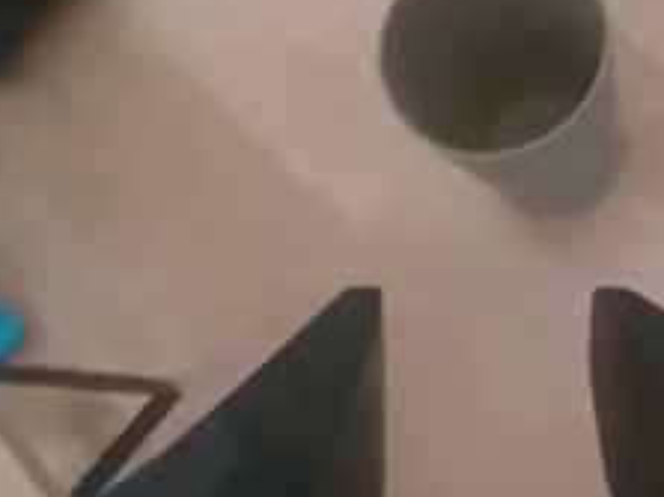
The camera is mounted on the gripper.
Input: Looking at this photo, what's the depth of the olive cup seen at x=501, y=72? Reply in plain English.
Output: Maybe 39.5 centimeters.
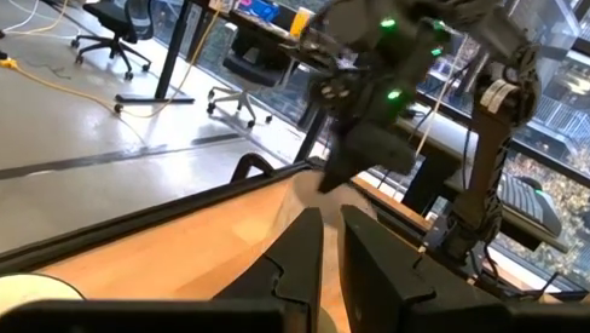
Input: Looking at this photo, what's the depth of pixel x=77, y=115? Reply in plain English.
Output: Maybe 247.0 centimeters.
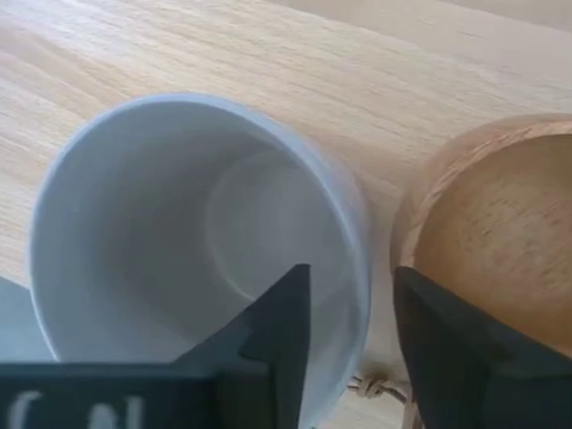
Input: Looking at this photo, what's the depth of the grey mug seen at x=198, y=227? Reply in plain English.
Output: Maybe 19.7 centimeters.
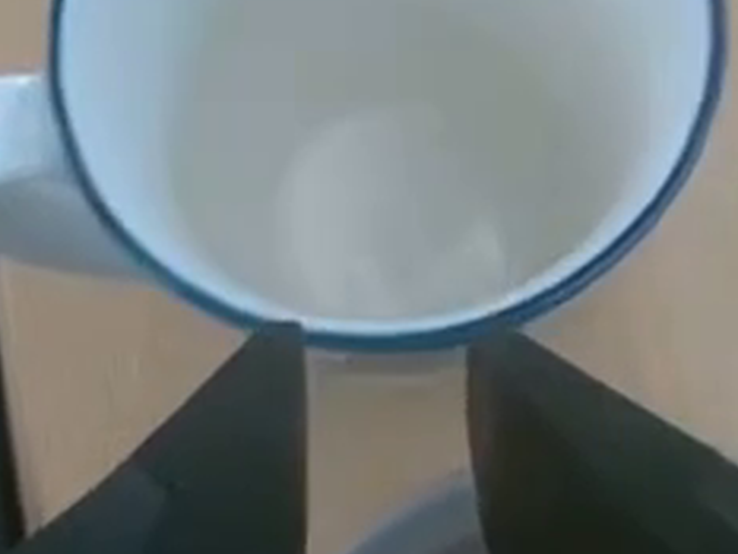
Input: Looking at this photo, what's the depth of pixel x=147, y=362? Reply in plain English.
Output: Maybe 38.2 centimeters.
